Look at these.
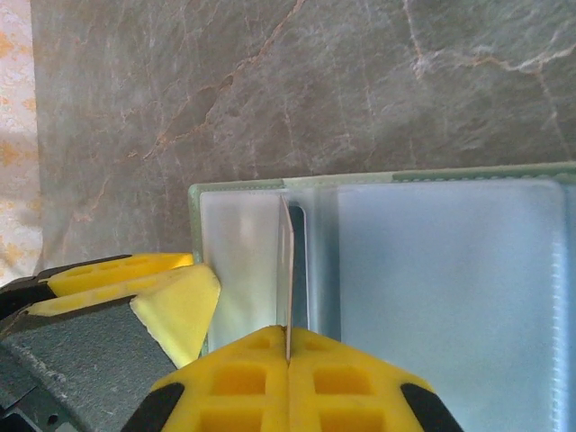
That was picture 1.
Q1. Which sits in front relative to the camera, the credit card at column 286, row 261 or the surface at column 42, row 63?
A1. The credit card at column 286, row 261

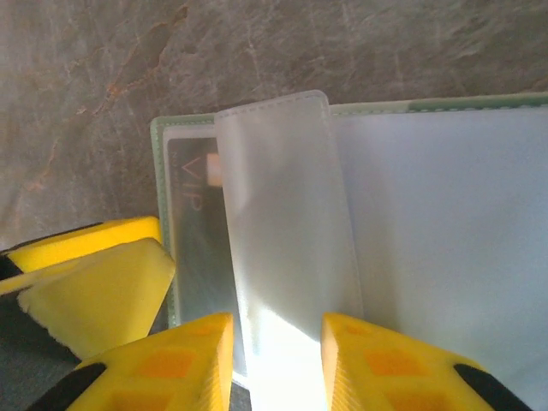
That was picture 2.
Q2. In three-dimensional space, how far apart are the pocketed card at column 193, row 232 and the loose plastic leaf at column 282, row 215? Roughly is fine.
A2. Approx. 52 millimetres

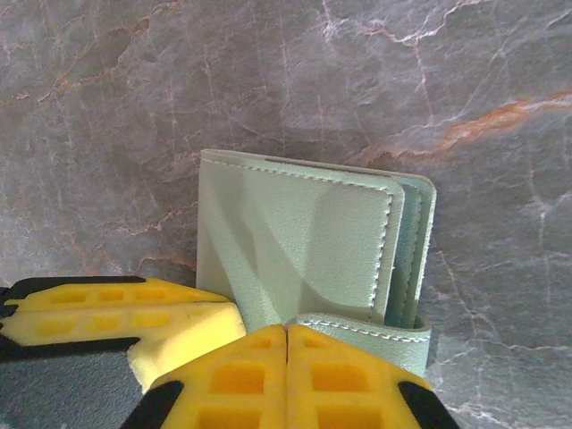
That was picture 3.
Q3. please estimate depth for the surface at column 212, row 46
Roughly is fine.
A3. Approx. 131 millimetres

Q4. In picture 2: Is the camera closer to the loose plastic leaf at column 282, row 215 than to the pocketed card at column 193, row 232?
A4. Yes

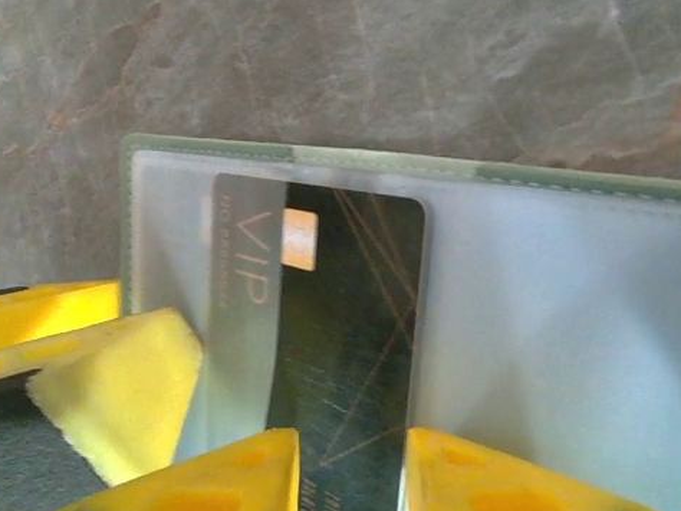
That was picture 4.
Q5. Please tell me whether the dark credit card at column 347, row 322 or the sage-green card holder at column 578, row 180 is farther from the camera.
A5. The dark credit card

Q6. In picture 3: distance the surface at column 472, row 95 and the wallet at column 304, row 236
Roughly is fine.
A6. Approx. 59 millimetres

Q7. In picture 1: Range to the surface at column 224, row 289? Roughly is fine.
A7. Approx. 155 millimetres

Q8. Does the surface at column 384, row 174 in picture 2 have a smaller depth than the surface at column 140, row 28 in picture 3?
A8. Yes

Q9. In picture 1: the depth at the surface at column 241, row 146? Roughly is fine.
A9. Approx. 148 millimetres

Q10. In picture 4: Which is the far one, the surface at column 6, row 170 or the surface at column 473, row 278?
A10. The surface at column 6, row 170

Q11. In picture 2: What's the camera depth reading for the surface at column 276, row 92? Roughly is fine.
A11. Approx. 105 millimetres

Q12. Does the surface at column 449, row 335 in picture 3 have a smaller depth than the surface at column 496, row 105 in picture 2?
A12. No

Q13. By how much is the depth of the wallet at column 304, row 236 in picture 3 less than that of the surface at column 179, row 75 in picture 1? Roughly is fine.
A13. 79 millimetres

